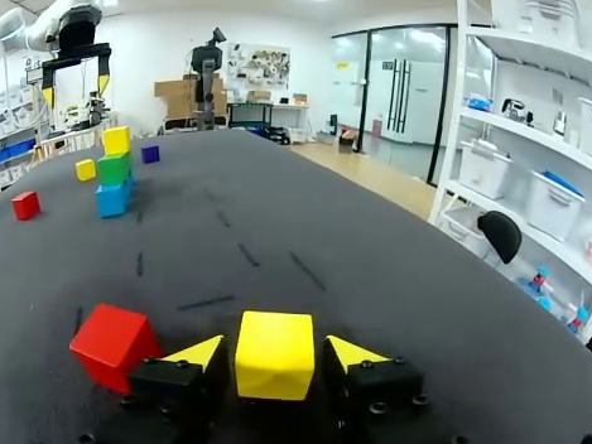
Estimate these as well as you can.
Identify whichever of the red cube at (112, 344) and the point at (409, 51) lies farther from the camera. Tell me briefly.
Probably the point at (409, 51).
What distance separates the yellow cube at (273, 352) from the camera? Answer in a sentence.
It's 9.0 centimetres away.
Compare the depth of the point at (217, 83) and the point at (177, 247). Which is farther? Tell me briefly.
Looks like the point at (217, 83).
